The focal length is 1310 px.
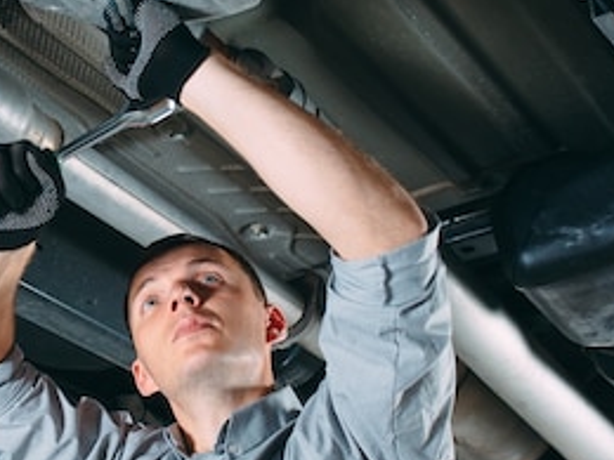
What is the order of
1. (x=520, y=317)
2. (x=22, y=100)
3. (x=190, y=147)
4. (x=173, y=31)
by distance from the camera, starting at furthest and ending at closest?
(x=520, y=317) > (x=190, y=147) > (x=22, y=100) > (x=173, y=31)

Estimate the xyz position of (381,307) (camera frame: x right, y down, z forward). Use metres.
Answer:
(0.08, 0.09, 1.47)

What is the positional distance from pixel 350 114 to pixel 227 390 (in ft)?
1.76

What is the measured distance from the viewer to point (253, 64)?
1.66 meters

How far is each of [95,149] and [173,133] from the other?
0.12 meters

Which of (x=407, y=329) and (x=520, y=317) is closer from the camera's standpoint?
(x=407, y=329)

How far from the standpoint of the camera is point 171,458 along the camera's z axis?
1.69 m

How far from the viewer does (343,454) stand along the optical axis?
4.98 ft

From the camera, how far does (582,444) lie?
9.57ft

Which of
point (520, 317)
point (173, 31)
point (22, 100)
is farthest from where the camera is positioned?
point (520, 317)

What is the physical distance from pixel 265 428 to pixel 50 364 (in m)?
0.98

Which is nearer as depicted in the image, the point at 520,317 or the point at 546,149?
the point at 546,149

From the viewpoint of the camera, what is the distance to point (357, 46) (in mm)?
1903

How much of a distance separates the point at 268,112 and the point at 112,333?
80cm

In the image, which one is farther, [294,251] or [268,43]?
[294,251]

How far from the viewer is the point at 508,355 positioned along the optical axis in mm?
2469

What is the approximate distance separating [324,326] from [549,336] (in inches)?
59.9

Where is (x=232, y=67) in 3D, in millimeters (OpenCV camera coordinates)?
(-83, -181, 1449)

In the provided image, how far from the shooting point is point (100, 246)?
2160 millimetres

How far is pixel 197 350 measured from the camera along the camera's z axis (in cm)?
170

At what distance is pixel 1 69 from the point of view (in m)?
1.64

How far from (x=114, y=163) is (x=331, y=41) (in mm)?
361

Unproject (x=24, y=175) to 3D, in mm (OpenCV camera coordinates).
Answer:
(-330, -64, 1506)
